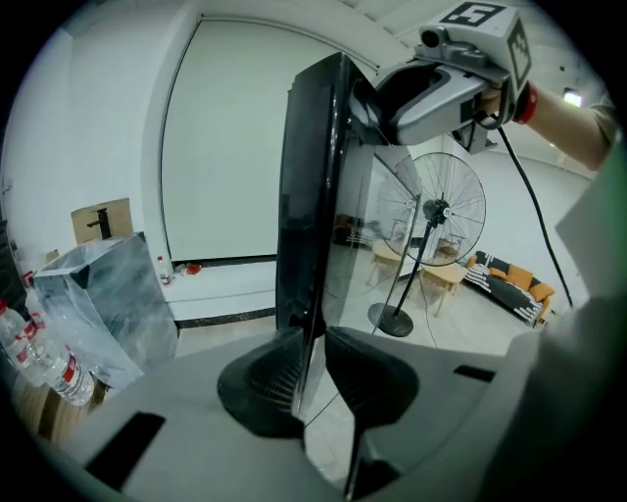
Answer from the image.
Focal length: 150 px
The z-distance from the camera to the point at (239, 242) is 42.4 inches.
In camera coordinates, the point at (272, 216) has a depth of 43.9 inches.
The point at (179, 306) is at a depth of 32.9 inches.
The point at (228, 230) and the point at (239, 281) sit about 15.5 inches from each other.
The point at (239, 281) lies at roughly 41.7 inches from the camera.
